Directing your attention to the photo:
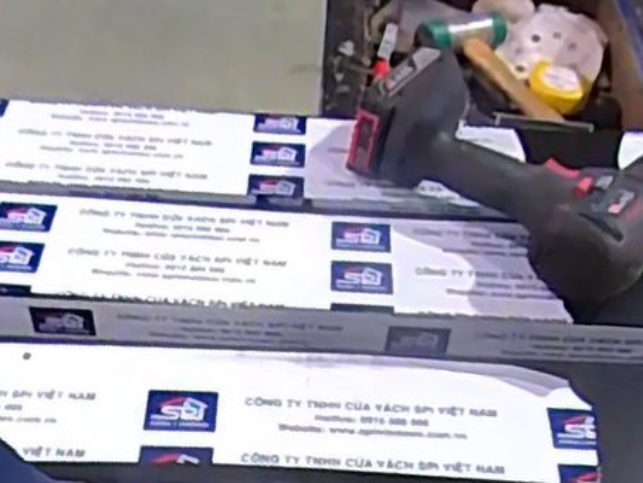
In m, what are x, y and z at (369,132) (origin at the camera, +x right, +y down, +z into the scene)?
(0.036, -0.081, 0.686)

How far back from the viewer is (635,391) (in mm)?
598

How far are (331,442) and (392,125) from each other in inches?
10.68

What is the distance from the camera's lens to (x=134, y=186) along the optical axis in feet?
2.351

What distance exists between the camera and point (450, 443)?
0.558 meters

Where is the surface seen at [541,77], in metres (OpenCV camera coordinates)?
(0.252, -0.187, 1.057)

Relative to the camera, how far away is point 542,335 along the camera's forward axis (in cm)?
64.5

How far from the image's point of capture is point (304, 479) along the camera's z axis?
53.6cm

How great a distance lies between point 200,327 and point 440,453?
0.193m

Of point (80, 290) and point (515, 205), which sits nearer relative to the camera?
point (80, 290)

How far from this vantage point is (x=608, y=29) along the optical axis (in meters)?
1.107

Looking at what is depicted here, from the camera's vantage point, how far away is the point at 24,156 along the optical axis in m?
0.733

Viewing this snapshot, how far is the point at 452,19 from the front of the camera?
1.185 m

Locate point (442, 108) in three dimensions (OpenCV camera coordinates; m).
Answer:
(0.091, -0.100, 0.694)

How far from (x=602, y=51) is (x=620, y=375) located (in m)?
0.618

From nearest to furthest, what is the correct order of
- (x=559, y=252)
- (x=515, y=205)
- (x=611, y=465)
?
(x=611, y=465), (x=559, y=252), (x=515, y=205)

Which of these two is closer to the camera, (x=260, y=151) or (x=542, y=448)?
(x=542, y=448)

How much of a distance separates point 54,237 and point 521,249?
34.5 centimetres

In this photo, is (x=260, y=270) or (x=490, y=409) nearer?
(x=490, y=409)

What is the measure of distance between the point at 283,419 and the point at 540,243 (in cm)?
21.8

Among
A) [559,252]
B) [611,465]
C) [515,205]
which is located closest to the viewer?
[611,465]

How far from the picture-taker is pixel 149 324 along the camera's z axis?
2.092 feet

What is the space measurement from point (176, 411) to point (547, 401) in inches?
9.23
